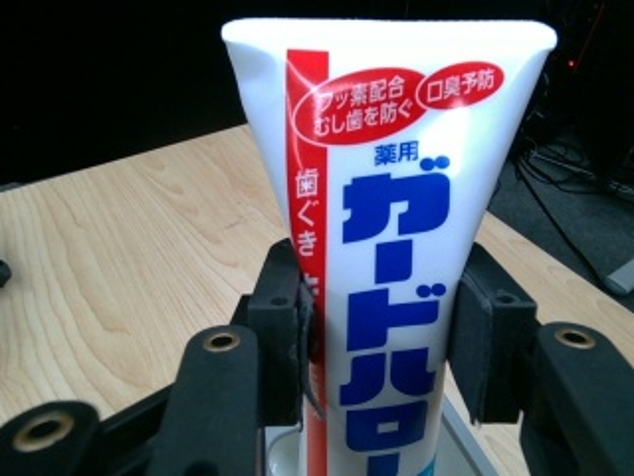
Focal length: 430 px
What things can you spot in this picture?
I can see a tube with Japanese writing held by a black gripper, a wooden tabletop, and some cables in the background.
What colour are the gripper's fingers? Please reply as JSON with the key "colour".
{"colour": "black"}
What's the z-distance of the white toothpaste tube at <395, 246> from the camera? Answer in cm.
7.7 cm
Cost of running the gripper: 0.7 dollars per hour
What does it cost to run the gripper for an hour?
Running the gripper costs 0.7 dollars per hour.
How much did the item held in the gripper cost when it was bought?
The photo doesn't show what it cost, so I can't tell.
